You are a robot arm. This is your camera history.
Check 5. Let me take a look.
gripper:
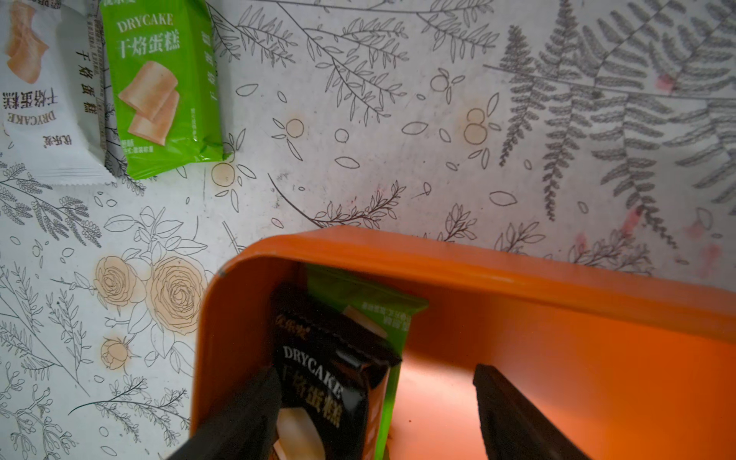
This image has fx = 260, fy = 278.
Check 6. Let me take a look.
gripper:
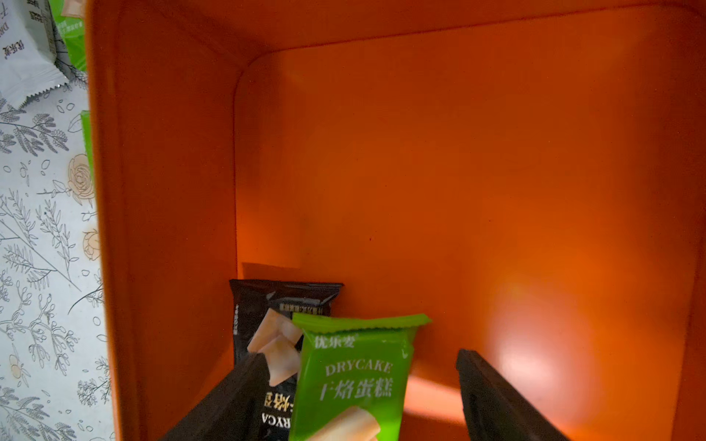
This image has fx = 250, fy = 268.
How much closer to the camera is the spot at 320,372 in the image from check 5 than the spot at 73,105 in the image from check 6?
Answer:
2.5 inches
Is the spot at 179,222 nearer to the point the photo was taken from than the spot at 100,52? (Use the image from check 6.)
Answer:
no
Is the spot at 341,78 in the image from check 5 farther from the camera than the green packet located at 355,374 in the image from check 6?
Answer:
yes
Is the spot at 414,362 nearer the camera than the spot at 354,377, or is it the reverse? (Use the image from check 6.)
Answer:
the spot at 354,377
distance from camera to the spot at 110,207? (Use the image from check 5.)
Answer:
5.5 inches
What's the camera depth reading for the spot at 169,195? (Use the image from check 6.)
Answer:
3.7 inches
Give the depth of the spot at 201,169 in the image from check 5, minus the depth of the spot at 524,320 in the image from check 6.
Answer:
1.1 inches
